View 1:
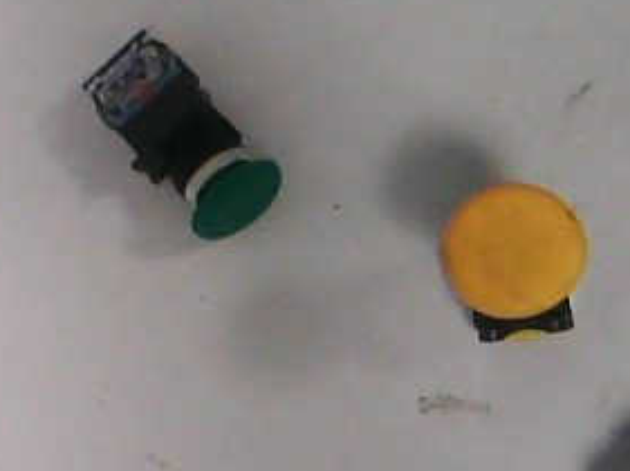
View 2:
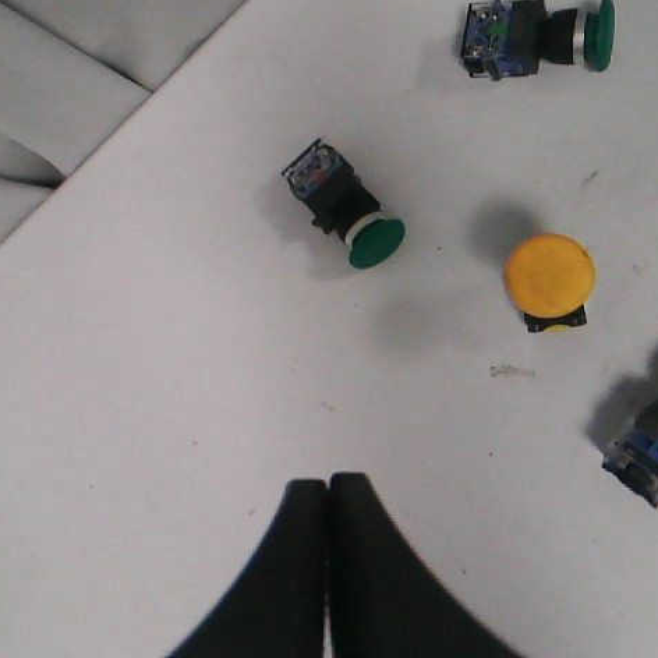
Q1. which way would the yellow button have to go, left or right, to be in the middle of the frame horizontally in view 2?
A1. left

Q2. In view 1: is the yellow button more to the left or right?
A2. right

